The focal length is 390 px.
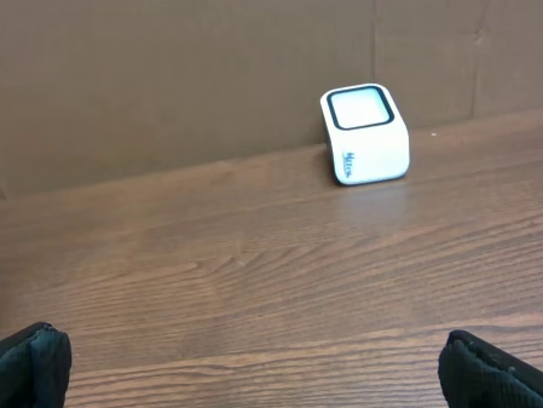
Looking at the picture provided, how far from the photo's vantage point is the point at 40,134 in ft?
2.08

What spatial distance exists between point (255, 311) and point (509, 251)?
229mm

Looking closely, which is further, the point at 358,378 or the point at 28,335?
the point at 358,378

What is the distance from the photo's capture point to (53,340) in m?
0.09

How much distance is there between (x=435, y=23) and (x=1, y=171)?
0.74 metres

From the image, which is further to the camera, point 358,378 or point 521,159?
point 521,159

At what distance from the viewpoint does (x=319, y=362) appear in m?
0.28

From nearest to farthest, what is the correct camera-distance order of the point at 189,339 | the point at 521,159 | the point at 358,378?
the point at 358,378, the point at 189,339, the point at 521,159

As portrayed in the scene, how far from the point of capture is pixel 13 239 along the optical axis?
51.4 cm

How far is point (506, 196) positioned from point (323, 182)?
20.2 cm

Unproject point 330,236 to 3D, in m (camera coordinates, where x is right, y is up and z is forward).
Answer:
(0.061, -0.034, 0.413)

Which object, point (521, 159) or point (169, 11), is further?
point (169, 11)

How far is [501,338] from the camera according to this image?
0.28 meters

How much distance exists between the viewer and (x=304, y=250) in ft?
1.31

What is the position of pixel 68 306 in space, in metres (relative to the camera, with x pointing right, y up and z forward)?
(-0.201, -0.102, 0.375)

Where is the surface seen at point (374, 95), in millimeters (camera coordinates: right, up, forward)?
(132, 141, 517)

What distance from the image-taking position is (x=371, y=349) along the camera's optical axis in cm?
28.7

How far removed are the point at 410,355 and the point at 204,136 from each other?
1.521ft

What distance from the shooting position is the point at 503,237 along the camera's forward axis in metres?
0.37

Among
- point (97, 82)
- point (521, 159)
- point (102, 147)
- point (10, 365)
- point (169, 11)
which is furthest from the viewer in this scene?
point (102, 147)

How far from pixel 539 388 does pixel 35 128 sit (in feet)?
2.38

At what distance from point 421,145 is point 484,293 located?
11.42 inches

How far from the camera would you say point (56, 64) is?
57.4cm
